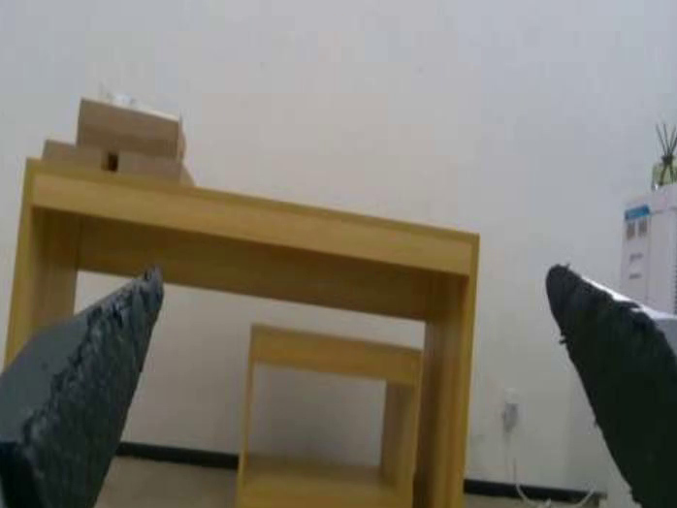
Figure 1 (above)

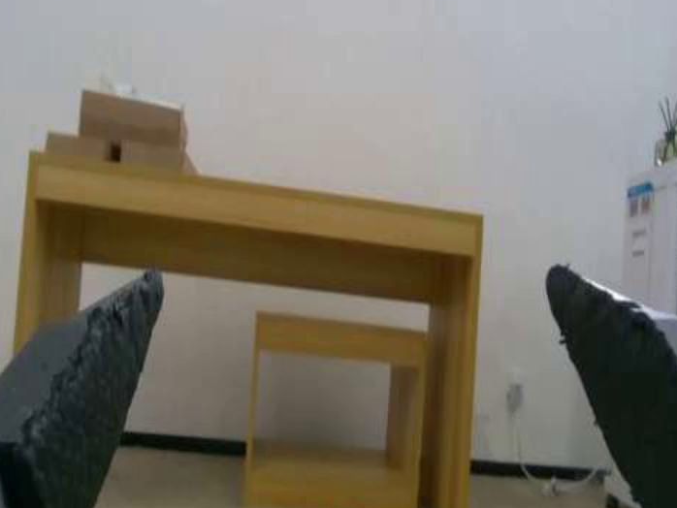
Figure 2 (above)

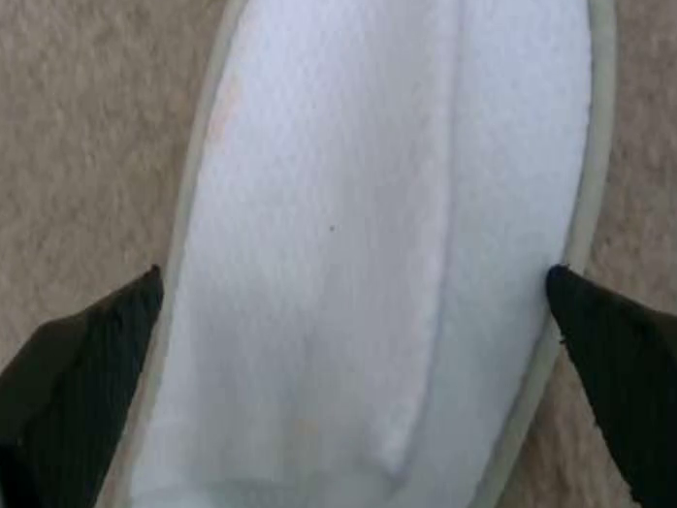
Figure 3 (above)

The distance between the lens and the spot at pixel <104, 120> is 0.16 m.
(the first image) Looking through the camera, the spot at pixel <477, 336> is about 2.14 m away.
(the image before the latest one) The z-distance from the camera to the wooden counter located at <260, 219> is 1.40 m.
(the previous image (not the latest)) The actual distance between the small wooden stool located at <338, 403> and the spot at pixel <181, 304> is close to 0.74 m.
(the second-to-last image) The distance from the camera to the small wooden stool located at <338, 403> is 2.02 m.
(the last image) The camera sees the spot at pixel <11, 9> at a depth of 0.17 m.
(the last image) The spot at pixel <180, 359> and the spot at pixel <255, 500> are 0.04 m apart.
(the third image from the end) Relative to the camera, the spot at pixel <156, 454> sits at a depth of 1.85 m.
